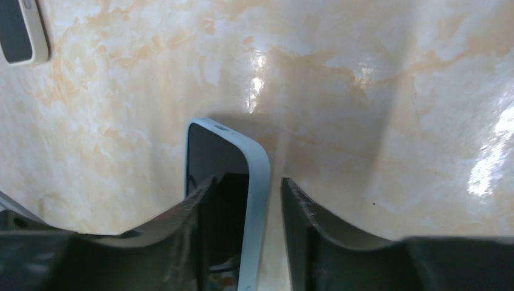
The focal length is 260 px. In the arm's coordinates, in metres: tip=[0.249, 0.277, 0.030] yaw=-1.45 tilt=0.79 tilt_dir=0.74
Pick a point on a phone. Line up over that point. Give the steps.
Phone: at (225, 157)
Going straight down, the gripper lands at: (250, 183)
Offset right in the image ≈ -0.010 m
Offset up in the image ≈ 0.015 m
Image right, in the arm's axes = (cos(yaw), sin(yaw)) = (cos(-1.45), sin(-1.45)) = (0.121, -0.993)
Image up, in the arm's axes = (-sin(yaw), cos(yaw)) = (0.993, 0.121)
Move = offset right * image right + offset up * image up = -0.010 * (0.121, -0.993) + 0.015 * (0.993, 0.121) = (0.014, 0.012) m
Goal = tip + move = (0.249, 0.277) + (0.014, 0.012) = (0.263, 0.289) m
Distance to move = sqrt(0.014^2 + 0.012^2) = 0.018 m
Lined up before moving (within 0.02 m)? 0.018 < 0.02, so yes
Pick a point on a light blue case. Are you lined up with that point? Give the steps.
Light blue case: at (254, 153)
Going straight down, the gripper lands at: (250, 183)
Offset right in the image ≈ 0.007 m
Offset up in the image ≈ 0.020 m
Image right, in the arm's axes = (cos(yaw), sin(yaw)) = (cos(-1.45), sin(-1.45)) = (0.121, -0.993)
Image up, in the arm's axes = (-sin(yaw), cos(yaw)) = (0.993, 0.121)
Move = offset right * image right + offset up * image up = 0.007 * (0.121, -0.993) + 0.020 * (0.993, 0.121) = (0.021, -0.005) m
Goal = tip + move = (0.249, 0.277) + (0.021, -0.005) = (0.270, 0.272) m
Distance to move = sqrt(0.021^2 + (-0.005)^2) = 0.022 m
Lined up (within 0.02 m)? 0.022 >= 0.02, so no
